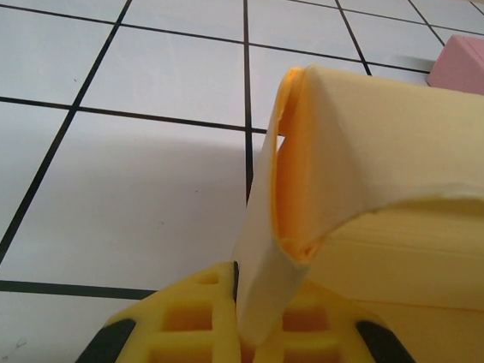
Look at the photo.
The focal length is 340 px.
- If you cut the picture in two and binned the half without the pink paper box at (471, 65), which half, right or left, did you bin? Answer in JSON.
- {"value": "left"}
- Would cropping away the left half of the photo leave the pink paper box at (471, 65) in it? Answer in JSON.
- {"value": "yes"}
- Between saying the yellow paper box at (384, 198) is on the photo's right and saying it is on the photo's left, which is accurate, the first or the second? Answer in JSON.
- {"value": "the first"}
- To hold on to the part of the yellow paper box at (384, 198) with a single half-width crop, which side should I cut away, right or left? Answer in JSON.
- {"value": "left"}
